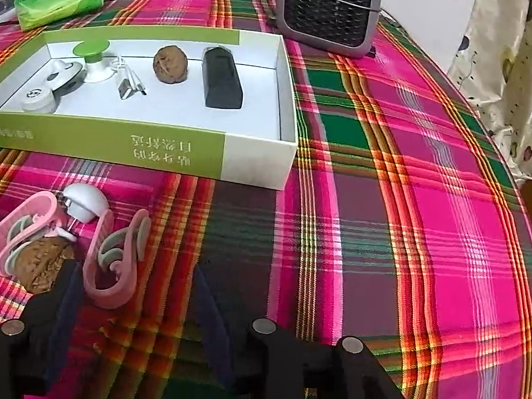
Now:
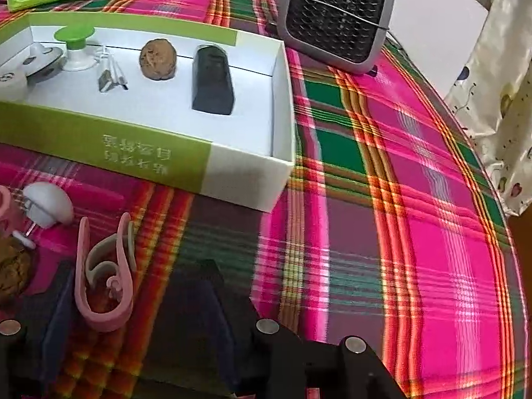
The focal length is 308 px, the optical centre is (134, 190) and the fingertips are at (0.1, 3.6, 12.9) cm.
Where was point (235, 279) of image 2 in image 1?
[256, 250]
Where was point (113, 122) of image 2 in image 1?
[137, 124]
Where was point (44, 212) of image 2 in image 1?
[83, 208]
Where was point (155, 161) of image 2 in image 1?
[178, 154]
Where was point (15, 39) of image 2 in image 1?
[34, 57]
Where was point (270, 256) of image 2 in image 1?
[286, 227]
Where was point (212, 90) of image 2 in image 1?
[222, 88]
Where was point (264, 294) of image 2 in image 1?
[284, 260]
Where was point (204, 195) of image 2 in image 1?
[224, 181]
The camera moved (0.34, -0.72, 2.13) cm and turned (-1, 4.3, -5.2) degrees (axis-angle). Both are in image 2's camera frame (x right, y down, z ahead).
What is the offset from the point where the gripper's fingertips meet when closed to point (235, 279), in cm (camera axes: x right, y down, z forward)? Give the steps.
In image 1: (256, 250)
Lens distortion: small
Without the rotation = (256, 250) rotated by (1, -4.3, 5.2) degrees = (224, 252)
Disparity in y = 252 − 279 = -27 px
Pixels from centre = 252 − 190 = 62 px
Depth = (focal length × move down − pixels from centre × move ahead) / disparity = (308 × (-0.72) − 62 × 2.13) / (-27) = (-221.76 − 132.06) / (-27) = -353.82 / (-27) = 13.1 cm
Right of the camera ≈ 4.6 cm
Down from the camera ≈ 4.0 cm
Offset = (right, down, depth) − fingertips = (4.6, 4.0, 13.1) − (0.1, 3.6, 12.9) = (4.5, 0.4, 0.2) cm
Between the fingers? maybe
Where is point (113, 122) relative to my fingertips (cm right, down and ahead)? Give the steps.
In image 1: (137, 124)
Lens distortion: small
Without the rotation = (137, 124) rotated by (1, -4.3, 5.2) degrees = (120, 118)
Disparity in x = 120 − 113 = 7 px, too small to triangulate
Depth by eye ≈ 13.5 cm
Right of the camera = (x − centre x) × depth / focal length = (113 − 134) × 13.5 / 308 = -0.9 cm
Down from the camera = (y − centre y) × depth / focal length = (122 − 190) × 13.5 / 308 = -3.0 cm
Offset = (right, down, depth) − fingertips = (-0.9, -3.0, 13.5) − (0.1, 3.6, 12.9) = (-1.0, -6.6, 0.6) cm
Between the fingers? no
